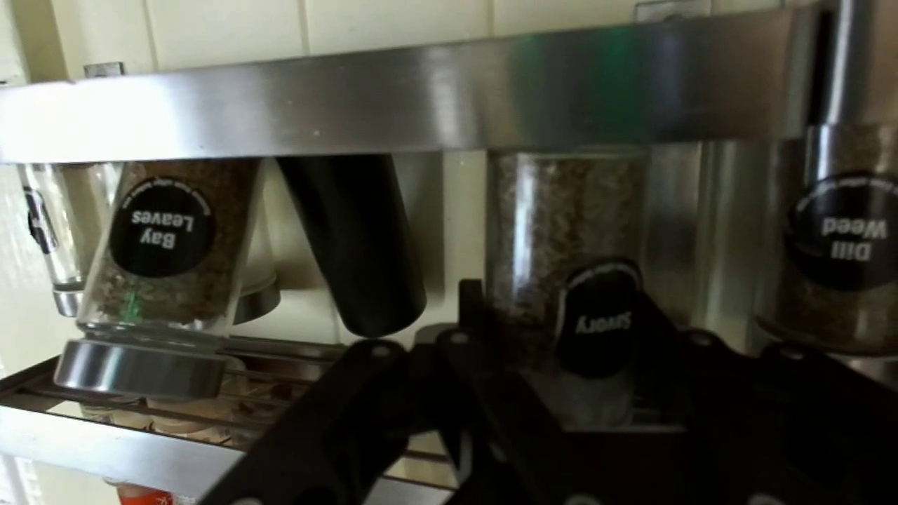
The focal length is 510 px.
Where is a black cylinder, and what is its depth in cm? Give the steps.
Location: (354, 245)
Endpoints: (312, 252), (409, 226)
Apparent span = sqrt((409 - 312)**2 + (252 - 226)**2) = 100 px
Actual span ~ 3.8 cm
Distance from the camera = focal length * actual span / apparent span = 510 * 3.8 / 100 = 19.4 cm
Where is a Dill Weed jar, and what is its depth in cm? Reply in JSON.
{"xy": [845, 231], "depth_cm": 13.2}
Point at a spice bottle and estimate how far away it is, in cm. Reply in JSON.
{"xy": [554, 203], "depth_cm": 12.8}
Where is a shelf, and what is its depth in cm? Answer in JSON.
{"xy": [337, 108], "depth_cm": 13.0}
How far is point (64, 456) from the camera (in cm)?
20.7
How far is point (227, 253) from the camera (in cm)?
16.4
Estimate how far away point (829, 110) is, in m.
0.099
